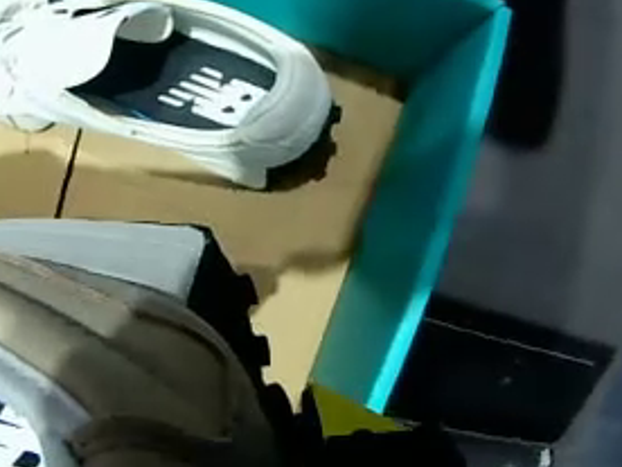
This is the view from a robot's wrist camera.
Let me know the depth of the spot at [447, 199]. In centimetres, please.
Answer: About 19.7 cm.
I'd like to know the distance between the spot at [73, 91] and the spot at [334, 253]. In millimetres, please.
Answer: The distance is about 202 mm.
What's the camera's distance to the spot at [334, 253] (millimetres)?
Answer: I'd estimate 333 mm.
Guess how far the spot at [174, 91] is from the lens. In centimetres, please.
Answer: Roughly 26.1 cm from the viewpoint.
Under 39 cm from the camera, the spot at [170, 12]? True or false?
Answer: True.
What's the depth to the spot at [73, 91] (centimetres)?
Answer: About 24.7 cm.
